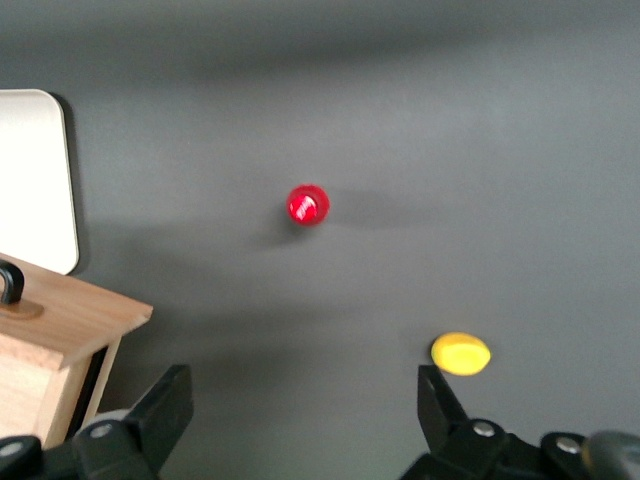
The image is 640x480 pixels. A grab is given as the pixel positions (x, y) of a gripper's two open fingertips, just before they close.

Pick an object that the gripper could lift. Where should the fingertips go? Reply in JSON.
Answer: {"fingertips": [[307, 173], [307, 240]]}

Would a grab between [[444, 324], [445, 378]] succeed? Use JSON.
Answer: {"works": true}

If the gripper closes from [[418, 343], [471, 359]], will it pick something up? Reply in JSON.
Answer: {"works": false, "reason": "finger_hits_object"}

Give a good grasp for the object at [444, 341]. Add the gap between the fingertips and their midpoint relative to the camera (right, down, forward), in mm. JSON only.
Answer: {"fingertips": [[454, 326], [459, 375]], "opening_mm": 80, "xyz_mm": [205, 172, 595]}

